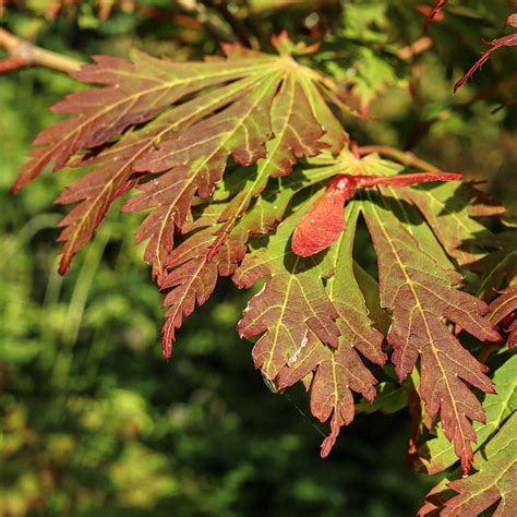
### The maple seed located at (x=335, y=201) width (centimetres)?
I'd estimate 1.1 centimetres.

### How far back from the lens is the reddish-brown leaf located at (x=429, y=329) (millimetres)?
The reddish-brown leaf located at (x=429, y=329) sits about 300 millimetres away.

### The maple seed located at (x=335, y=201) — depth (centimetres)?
31.7 centimetres.

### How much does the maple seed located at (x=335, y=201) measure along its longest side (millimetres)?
Roughly 43 millimetres at its longest.

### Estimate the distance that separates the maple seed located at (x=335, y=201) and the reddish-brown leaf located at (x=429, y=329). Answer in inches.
Somewhere around 1.6 inches.

